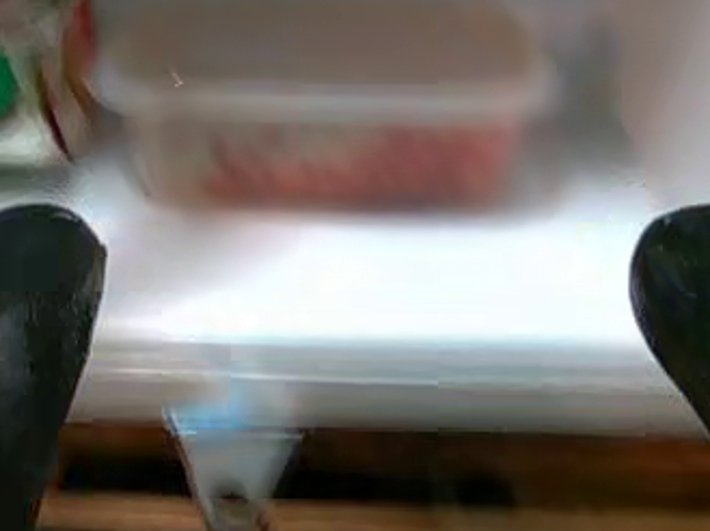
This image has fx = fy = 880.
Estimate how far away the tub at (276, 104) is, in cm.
35.0
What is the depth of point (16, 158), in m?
0.36
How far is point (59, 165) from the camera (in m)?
0.37
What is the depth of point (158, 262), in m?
0.34
